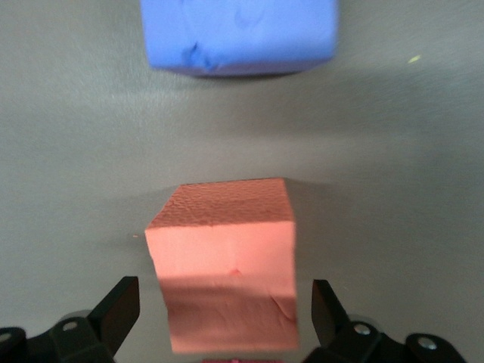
**Question:** For the fingertips to meet the purple-blue block at (238, 34), what sideways, vertical and forward/back shift is required?
a) right 0.9 cm, down 11.6 cm and back 6.1 cm
b) right 0.9 cm, up 11.6 cm and back 6.1 cm
**Answer:** b)

**Question:** alignment move for the orange block at (228, 265)?
a) right 0.4 cm and down 3.3 cm
b) right 0.4 cm and up 3.3 cm
**Answer:** b)

